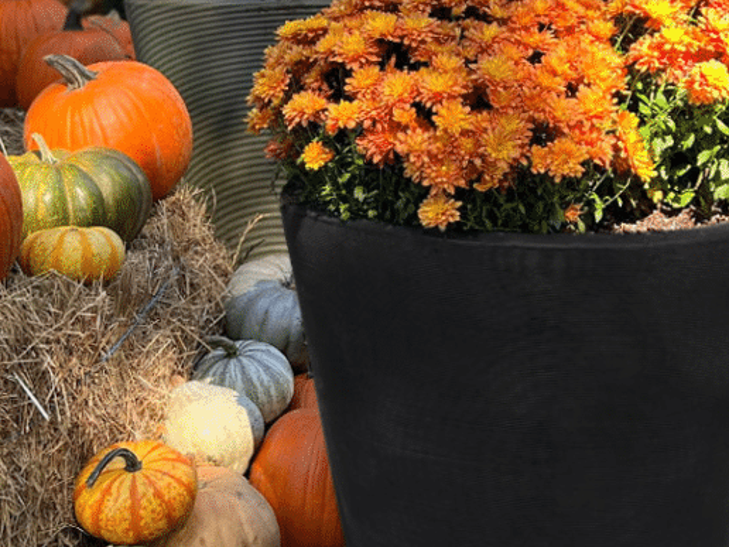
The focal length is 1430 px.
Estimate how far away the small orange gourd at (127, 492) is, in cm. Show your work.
Edge pixels: (73, 492), (196, 492)
True size ≈ 21.4 cm
Size in pixels = 196 - 73 = 123 px
Depth = focal length × true size / size in pixels = 1430 × 21.4 / 123 = 248.8 cm
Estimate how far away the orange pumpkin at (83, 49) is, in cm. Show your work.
Edge pixels: (16, 84), (130, 31)
True size ≈ 34.4 cm
Size in pixels = √((130 - 16)² + (84 - 31)²) = 126 px
Depth = focal length × true size / size in pixels = 1430 × 34.4 / 126 = 390.4 cm
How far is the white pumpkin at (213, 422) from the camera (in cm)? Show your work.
Edge pixels: (166, 406), (261, 439)
True size ≈ 19.7 cm
Size in pixels = √((261 - 166)² + (439 - 406)²) = 101 px
Depth = focal length × true size / size in pixels = 1430 × 19.7 / 101 = 278.9 cm
